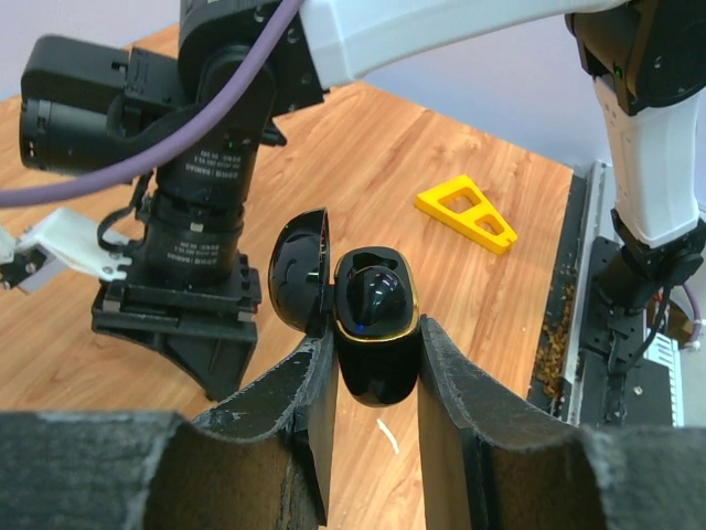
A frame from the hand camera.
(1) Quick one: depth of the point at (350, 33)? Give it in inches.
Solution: 9.4
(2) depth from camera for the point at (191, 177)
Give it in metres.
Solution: 0.282
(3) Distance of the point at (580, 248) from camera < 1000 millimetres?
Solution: yep
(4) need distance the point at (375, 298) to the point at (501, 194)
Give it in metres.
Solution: 0.597
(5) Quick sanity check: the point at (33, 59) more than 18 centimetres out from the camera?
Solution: yep
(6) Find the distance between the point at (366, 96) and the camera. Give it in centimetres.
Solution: 78.1
